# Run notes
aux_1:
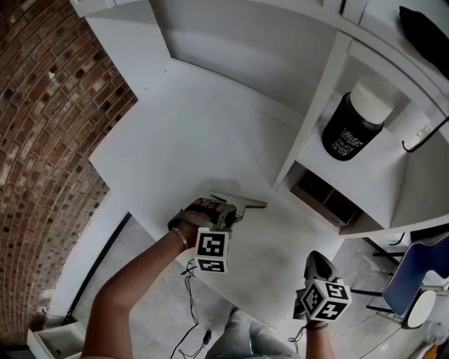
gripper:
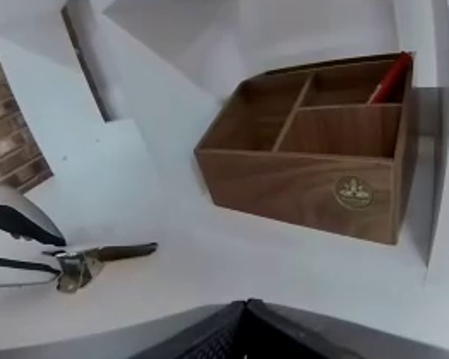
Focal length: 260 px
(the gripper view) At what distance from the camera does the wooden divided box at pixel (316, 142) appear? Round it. 0.22 metres.
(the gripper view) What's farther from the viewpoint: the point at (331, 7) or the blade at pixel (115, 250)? The point at (331, 7).
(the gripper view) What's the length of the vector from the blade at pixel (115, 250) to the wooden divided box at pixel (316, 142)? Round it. 0.24 metres.
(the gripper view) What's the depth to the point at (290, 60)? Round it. 0.44 metres.
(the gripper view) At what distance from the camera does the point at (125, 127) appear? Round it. 0.78 metres.
